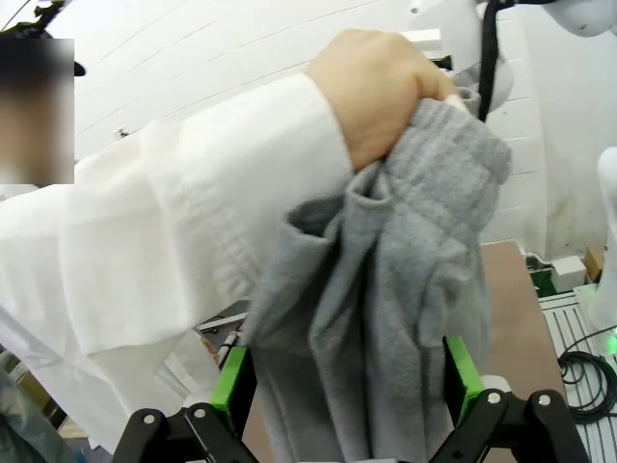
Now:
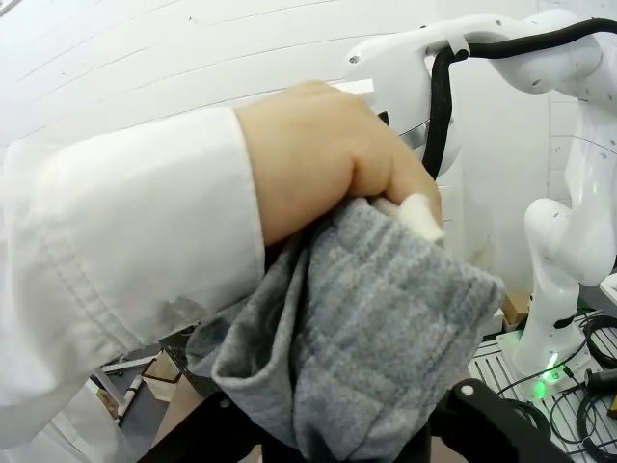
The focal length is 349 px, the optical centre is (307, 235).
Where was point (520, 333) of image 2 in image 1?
[596, 285]
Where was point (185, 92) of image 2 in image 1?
[262, 58]
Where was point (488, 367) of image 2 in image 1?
[565, 318]
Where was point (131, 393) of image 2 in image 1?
[225, 348]
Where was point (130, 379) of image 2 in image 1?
[224, 335]
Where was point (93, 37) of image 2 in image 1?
[162, 17]
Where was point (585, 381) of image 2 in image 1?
out of view
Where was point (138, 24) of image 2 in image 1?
out of view
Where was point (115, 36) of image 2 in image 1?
[183, 13]
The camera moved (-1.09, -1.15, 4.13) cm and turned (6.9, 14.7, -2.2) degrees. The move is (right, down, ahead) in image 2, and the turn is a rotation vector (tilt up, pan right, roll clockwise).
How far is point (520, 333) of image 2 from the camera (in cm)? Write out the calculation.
Same point in image 1: (596, 285)
Lens distortion: too large to triangulate
Depth ≈ 78.3 cm
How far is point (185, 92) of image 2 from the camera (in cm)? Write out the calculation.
Same point in image 1: (262, 58)
Lens distortion: too large to triangulate
Depth ≈ 155.0 cm
